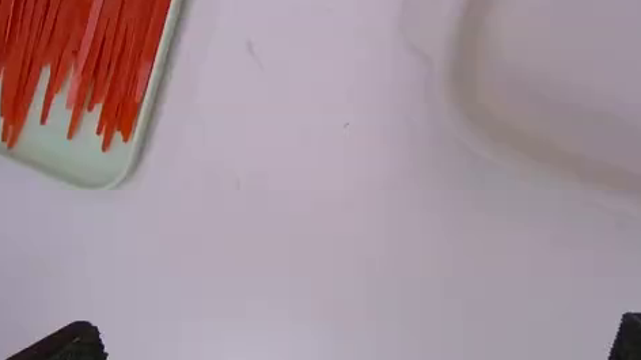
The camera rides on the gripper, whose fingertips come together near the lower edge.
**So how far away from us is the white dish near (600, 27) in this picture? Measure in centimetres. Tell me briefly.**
The depth is 28.8 cm.

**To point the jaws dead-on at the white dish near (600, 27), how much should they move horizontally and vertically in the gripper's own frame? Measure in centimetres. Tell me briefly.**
Jog 13.1 cm right and 0.8 cm up.

